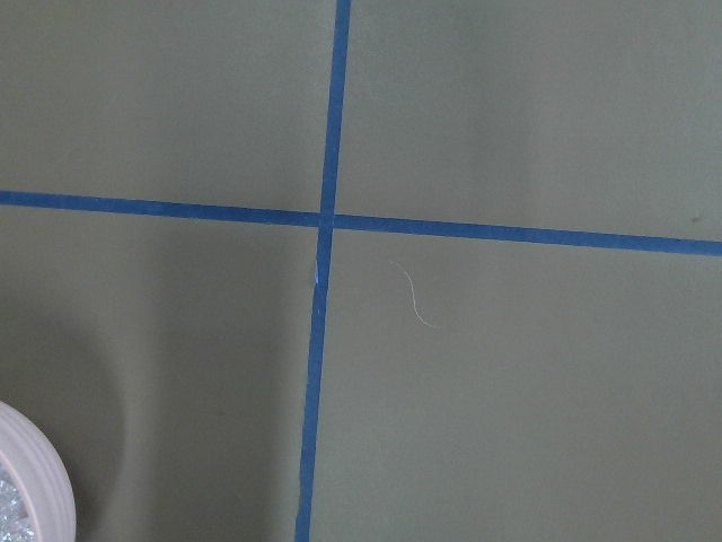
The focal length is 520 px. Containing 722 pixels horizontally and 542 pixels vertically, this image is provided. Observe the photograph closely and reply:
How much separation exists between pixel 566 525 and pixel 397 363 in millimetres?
163

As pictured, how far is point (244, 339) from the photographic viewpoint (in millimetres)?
366

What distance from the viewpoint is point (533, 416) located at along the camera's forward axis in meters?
0.365

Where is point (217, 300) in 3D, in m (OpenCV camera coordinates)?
(-0.102, 0.022, 0.367)

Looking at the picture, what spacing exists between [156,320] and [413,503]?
0.724 feet

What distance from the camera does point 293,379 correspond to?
14.39 inches

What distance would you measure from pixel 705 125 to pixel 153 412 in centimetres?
43.9

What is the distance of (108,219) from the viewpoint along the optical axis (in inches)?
14.49

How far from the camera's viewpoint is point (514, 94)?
0.369m

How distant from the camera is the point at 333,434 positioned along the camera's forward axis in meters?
0.365

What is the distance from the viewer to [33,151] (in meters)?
0.369

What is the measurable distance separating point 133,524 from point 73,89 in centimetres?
30.9

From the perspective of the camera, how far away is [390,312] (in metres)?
0.367

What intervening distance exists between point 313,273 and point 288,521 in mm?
173

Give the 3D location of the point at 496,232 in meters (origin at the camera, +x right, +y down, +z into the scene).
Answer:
(0.095, -0.026, 0.367)

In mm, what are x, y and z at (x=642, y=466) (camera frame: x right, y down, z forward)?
(196, 138, 364)

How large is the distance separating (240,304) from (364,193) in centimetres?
11.7

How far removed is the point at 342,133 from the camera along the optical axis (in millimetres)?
369
